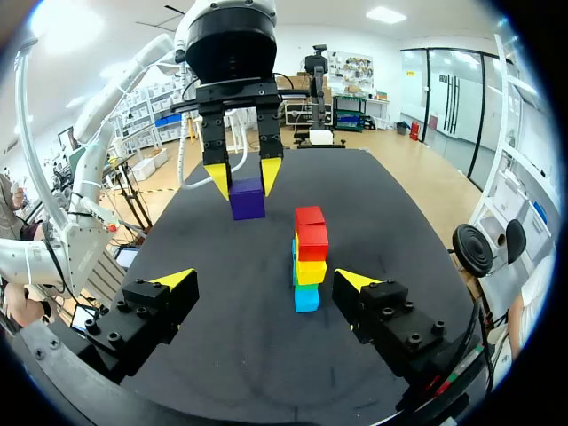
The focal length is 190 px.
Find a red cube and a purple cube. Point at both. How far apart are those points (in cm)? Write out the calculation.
Red cube: at (312, 235), depth: about 19.6 cm
Purple cube: at (245, 193), depth: about 16.6 cm
Difference in the image plane: about 8.0 cm
Depth difference = 19.6 - 16.6 = 3.0 cm
Total distance = sqrt(difference in the image plane^2 + depth difference^2) = sqrt(8.0^2 + 3.0^2) = 8.5 cm
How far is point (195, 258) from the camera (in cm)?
32.4
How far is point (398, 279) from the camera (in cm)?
24.7
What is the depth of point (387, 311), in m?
0.05
